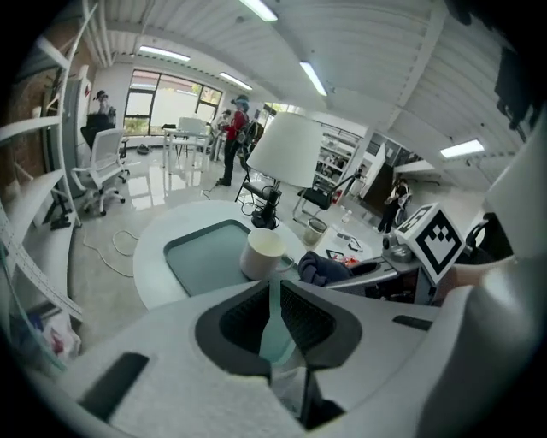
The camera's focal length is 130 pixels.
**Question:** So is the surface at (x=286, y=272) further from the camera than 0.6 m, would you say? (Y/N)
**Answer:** N

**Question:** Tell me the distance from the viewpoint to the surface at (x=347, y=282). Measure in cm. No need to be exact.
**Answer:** 14 cm

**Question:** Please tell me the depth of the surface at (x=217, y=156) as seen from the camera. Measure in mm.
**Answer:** 3325 mm

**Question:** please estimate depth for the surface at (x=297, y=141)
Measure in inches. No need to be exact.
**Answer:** 11 in

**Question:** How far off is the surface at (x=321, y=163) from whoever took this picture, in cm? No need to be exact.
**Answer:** 332 cm

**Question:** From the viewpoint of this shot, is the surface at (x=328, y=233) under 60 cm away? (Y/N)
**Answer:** N

